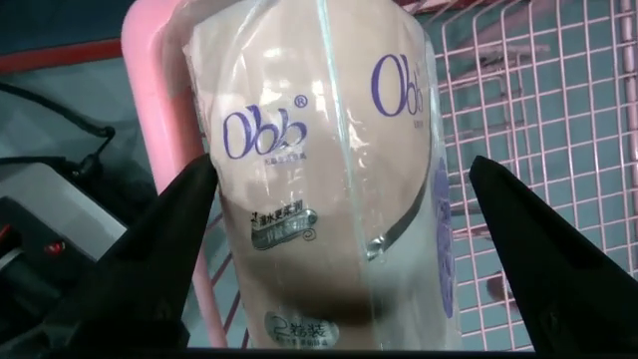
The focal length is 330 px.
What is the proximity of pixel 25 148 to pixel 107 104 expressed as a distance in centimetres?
23.0

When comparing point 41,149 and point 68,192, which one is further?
point 41,149

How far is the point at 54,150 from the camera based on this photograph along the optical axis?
801 millimetres

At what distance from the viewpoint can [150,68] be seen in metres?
0.127

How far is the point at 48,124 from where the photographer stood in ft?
2.609

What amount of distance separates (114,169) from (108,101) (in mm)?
166

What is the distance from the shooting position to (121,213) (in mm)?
630

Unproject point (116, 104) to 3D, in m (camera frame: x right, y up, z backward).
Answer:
(-0.483, 0.185, -0.798)

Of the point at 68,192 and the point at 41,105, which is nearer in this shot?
the point at 68,192

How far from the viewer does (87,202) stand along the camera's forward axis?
60.5 cm

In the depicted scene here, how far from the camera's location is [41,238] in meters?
0.624

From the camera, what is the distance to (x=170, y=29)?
12.6 cm

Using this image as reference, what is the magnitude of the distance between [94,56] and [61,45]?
0.061 meters

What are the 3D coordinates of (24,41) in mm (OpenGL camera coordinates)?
(-630, 303, -714)

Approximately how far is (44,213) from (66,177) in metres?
0.085

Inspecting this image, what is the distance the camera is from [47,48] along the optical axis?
2.343ft
